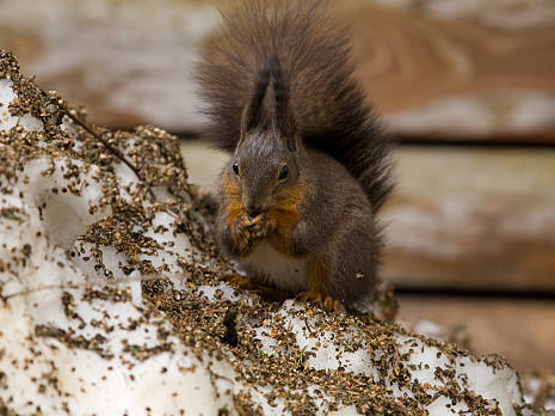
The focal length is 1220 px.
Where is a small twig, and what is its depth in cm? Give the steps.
Location: (79, 285)
Endpoints: (4, 297), (159, 276)
Size in the image = √((159 − 4)² + (297 − 276)²) = 156 px
Real size ≈ 10.3 cm
Distance from the camera = focal length × real size ÷ size in the image = 1220 × 10.3 ÷ 156 = 80.6 cm
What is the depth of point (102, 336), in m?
0.796
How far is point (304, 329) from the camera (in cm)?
90.1
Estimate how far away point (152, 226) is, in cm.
93.3
